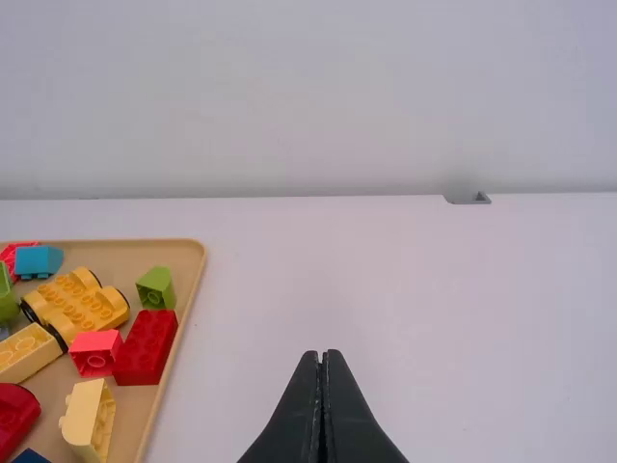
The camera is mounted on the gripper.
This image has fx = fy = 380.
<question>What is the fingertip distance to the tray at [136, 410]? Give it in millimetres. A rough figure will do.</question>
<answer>It's 244mm.</answer>
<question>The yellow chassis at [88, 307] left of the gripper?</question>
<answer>Yes</answer>
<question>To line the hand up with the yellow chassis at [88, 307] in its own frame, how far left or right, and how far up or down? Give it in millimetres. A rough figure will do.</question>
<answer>Move the gripper 209mm left and 136mm down.</answer>
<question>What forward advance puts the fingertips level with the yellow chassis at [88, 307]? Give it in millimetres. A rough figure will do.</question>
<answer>Around 206mm to go.</answer>
